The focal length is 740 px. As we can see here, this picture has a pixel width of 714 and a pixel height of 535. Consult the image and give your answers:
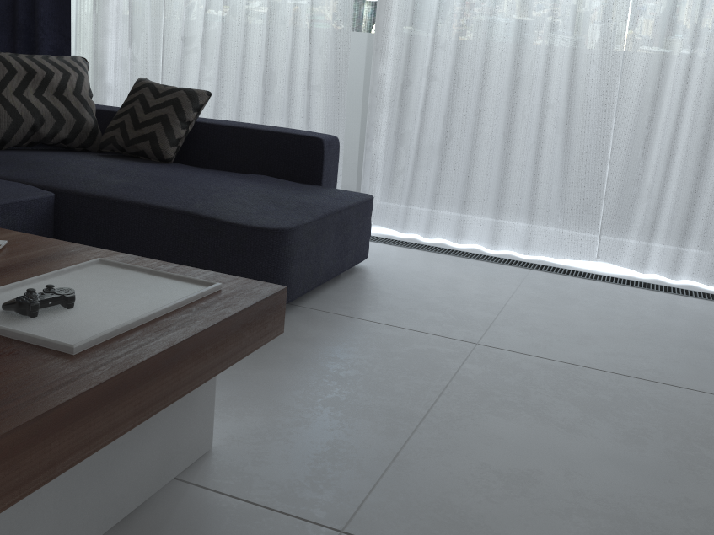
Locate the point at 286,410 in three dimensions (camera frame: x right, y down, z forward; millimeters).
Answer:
(-164, 329, 1773)

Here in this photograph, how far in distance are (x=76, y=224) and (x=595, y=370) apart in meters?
1.75

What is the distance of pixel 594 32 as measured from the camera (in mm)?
3153

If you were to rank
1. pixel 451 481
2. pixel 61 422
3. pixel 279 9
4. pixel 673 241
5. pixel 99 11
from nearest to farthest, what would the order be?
pixel 61 422 → pixel 451 481 → pixel 673 241 → pixel 279 9 → pixel 99 11

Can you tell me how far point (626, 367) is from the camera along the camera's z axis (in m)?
2.22

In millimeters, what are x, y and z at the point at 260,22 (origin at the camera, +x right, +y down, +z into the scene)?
(-509, -1282, 3800)

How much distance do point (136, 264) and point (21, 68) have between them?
2.07 m

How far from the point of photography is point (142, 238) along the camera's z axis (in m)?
2.47

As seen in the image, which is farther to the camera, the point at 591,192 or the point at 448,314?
the point at 591,192

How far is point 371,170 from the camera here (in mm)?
3656

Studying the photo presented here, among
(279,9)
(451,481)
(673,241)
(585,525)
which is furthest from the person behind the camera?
(279,9)

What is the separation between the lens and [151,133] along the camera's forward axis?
315cm

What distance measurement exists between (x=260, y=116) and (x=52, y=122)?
3.42 ft

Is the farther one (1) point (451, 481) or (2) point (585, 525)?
(1) point (451, 481)

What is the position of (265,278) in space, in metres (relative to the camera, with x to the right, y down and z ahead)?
(-0.28, 0.03, 2.34)

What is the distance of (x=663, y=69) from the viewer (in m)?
3.02

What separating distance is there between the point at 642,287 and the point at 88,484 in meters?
2.48

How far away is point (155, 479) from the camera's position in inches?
55.4

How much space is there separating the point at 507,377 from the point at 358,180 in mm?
1987

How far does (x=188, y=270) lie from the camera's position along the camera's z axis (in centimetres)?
160

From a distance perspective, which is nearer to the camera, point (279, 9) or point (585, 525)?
point (585, 525)

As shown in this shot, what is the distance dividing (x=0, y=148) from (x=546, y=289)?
236cm

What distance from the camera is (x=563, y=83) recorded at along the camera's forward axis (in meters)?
3.24
